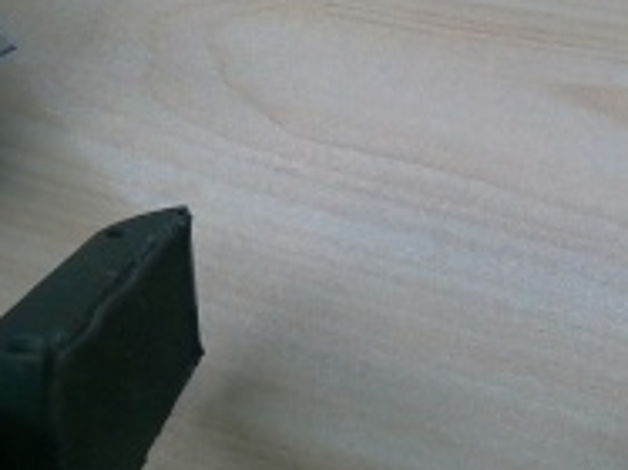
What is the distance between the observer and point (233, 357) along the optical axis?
113 mm

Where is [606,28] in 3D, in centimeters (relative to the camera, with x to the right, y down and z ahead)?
(5.4, -3.8, 12.9)

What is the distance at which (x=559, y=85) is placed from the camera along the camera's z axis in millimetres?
124

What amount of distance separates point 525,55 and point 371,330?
59 mm

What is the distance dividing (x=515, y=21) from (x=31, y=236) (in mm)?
95

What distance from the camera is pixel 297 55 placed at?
0.458 feet

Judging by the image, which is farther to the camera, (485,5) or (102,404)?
(485,5)

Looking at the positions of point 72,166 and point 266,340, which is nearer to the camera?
point 266,340

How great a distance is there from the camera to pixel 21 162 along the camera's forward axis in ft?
0.458

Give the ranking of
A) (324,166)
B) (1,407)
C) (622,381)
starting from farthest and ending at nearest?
(324,166) → (622,381) → (1,407)

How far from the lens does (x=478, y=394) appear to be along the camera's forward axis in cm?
10.3

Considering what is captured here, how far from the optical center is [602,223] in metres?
0.111

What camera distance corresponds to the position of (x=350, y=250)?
0.118 meters

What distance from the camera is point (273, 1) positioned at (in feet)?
0.484

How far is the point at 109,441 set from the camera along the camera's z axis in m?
0.073

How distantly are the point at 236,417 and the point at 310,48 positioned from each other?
7.0 centimetres

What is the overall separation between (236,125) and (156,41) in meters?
0.029

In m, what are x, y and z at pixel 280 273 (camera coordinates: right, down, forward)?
(-0.005, 0.006, 0.118)

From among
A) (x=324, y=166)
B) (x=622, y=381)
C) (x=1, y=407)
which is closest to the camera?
(x=1, y=407)

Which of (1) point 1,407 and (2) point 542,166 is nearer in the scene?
(1) point 1,407

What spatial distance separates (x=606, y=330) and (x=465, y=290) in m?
0.022

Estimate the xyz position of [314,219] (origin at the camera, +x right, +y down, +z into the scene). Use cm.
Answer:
(0.0, -0.3, 12.2)

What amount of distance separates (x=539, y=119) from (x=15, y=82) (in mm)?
102
